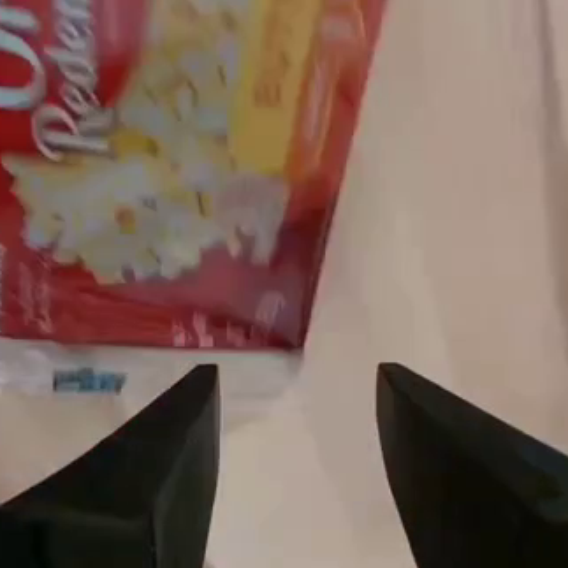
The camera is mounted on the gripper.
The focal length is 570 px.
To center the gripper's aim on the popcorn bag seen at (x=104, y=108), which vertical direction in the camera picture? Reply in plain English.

As shown by the wrist cam, the gripper reaches the popcorn bag seen at (x=104, y=108) in aim by moving up.

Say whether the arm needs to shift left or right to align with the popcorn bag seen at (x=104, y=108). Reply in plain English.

To bring the tool in line with the popcorn bag seen at (x=104, y=108), nudge it left.

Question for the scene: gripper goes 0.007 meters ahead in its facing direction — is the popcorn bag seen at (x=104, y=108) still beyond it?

yes

